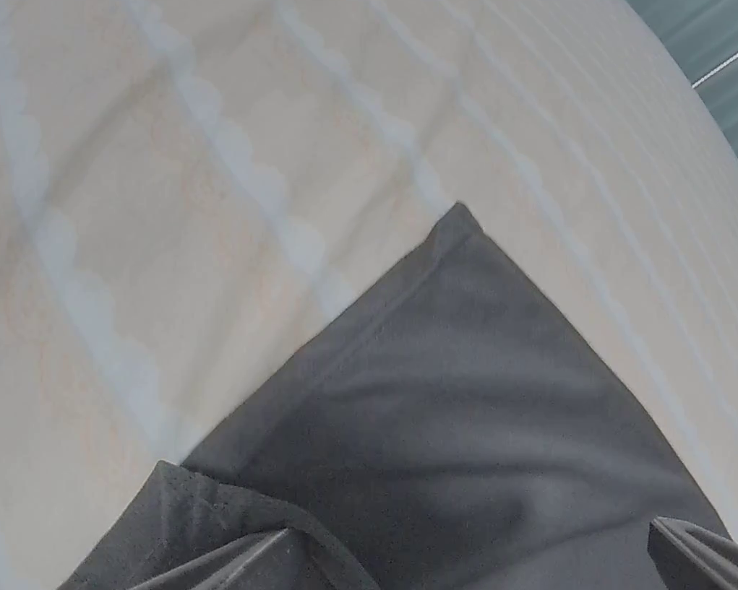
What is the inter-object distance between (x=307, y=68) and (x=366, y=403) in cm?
17.3

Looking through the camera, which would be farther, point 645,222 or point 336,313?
point 645,222

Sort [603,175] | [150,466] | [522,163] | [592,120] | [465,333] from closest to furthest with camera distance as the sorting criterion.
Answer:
[150,466], [465,333], [522,163], [603,175], [592,120]

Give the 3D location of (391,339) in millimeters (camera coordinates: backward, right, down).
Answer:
(-151, 9, 18)

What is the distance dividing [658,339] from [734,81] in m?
1.385

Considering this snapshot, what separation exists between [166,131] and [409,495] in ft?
0.574

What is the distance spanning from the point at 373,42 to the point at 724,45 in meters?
1.448

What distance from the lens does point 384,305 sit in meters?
0.156

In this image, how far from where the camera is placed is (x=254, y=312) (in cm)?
13.9

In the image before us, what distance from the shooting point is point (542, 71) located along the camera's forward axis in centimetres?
30.5

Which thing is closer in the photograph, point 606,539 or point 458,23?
point 606,539

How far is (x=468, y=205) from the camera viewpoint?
0.196 meters

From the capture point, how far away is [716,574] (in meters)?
0.038

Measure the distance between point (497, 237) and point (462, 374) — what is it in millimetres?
83

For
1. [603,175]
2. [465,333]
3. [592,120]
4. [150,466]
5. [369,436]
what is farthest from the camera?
[592,120]

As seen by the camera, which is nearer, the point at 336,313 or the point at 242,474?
the point at 242,474

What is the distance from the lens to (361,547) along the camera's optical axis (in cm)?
11.6

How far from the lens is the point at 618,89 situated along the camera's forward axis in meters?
0.386

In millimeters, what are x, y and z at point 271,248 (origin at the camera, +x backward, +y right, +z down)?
(-150, -38, -18)

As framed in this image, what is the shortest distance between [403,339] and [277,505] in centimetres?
7.8

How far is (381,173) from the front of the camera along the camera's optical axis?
7.18 inches

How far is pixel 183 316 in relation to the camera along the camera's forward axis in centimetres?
13.0

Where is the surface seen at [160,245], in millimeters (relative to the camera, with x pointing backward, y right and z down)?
(-136, -77, -19)
